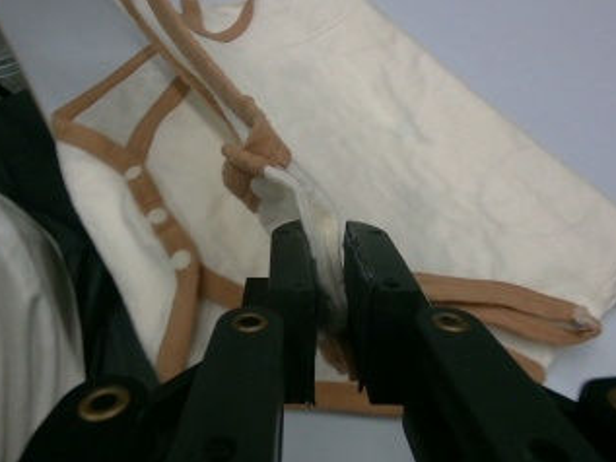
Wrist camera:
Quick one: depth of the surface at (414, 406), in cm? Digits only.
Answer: 7.2
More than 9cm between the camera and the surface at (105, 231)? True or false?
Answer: True
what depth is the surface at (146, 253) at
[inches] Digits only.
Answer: 7.2
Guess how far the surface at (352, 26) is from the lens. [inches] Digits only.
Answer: 11.6
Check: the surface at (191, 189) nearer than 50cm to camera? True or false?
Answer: True
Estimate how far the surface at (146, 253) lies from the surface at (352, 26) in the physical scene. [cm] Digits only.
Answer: 21.5
